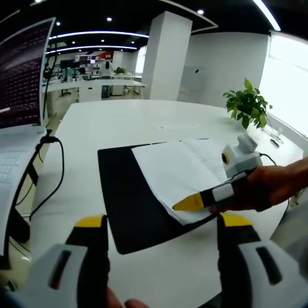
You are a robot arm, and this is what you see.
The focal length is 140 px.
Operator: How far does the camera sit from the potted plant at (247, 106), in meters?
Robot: It's roughly 0.760 m from the lens.
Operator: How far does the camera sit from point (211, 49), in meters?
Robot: It's roughly 2.375 m from the lens.
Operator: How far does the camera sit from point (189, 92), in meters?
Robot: It's roughly 3.334 m from the lens.
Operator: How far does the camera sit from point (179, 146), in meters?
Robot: It's roughly 0.479 m from the lens.
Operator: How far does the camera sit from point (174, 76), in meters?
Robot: It's roughly 2.707 m from the lens.
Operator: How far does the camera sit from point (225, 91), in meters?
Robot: It's roughly 2.423 m from the lens.
